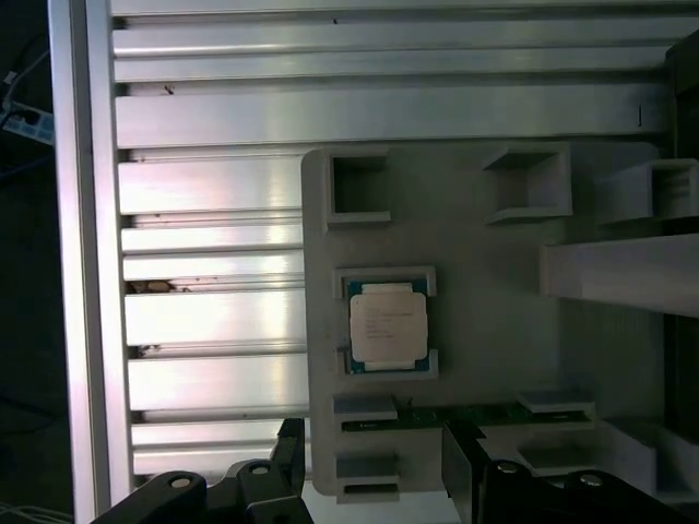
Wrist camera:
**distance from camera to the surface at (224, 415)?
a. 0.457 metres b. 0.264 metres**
b

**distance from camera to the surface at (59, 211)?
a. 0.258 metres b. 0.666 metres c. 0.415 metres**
a

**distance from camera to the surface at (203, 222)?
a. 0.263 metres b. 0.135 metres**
a

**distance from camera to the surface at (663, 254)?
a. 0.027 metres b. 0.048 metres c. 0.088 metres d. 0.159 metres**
d

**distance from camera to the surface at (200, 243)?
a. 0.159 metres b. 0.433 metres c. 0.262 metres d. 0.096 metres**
c

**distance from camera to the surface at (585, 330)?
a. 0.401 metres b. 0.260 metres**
b

